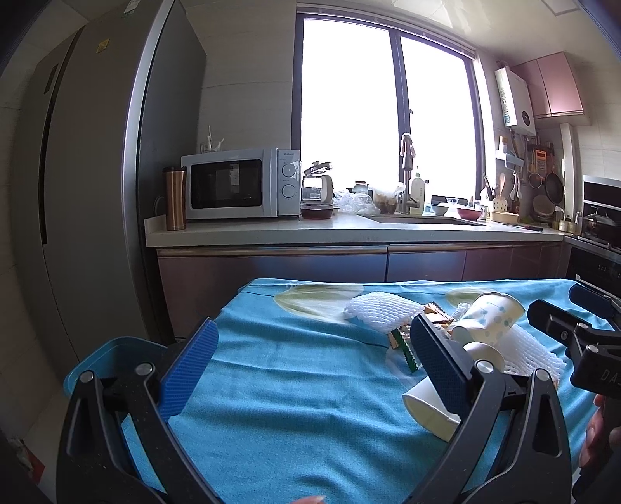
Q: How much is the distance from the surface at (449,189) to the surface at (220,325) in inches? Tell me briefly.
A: Approximately 65.2 inches.
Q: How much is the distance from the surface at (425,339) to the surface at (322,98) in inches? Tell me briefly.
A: Approximately 56.9 inches.
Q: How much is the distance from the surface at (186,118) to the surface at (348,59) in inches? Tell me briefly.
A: Approximately 41.2 inches.
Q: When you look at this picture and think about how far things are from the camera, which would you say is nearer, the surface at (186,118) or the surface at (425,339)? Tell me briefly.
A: The surface at (425,339) is nearer the lens.
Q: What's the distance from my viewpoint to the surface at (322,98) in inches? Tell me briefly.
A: Looks like 47.1 inches.
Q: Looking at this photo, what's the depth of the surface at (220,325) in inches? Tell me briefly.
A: Around 12.3 inches.
